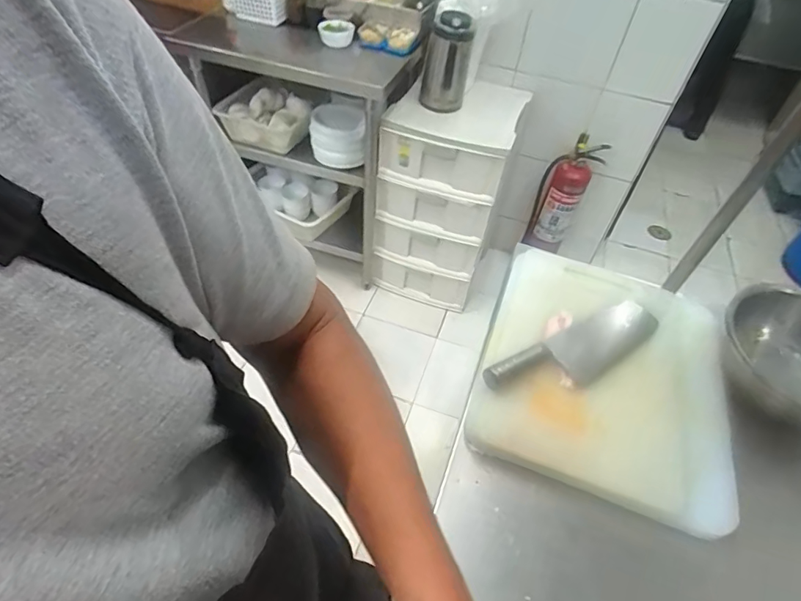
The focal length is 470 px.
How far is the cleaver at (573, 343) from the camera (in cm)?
68.9
